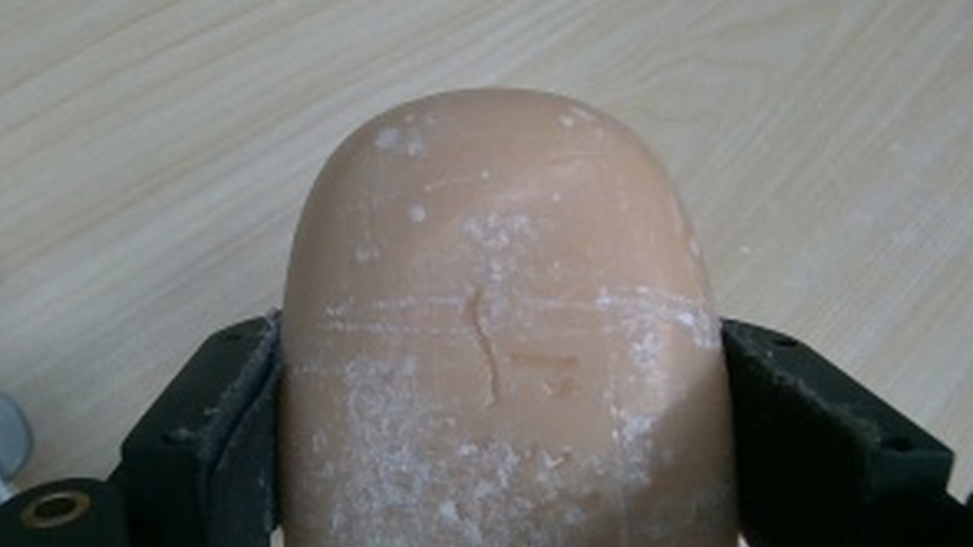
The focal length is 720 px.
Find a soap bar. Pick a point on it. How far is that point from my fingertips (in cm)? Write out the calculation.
Where the fingertips would meet: at (500, 364), depth ≈ 11.2 cm
Soap bar: at (509, 495), depth ≈ 7.3 cm
Forward = object depth - fingertip depth = 7.3 - 11.2 = -3.9 cm
Right of the fingertips ≈ -0.3 cm
Down from the fingertips ≈ 1.1 cm
Total distance = √(forward² + right² + down²) = √((-3.9)² + (-0.3)² + 1.1²) = 4.1 cm
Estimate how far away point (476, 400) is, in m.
0.07
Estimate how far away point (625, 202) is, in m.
0.08
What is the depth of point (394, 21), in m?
0.24
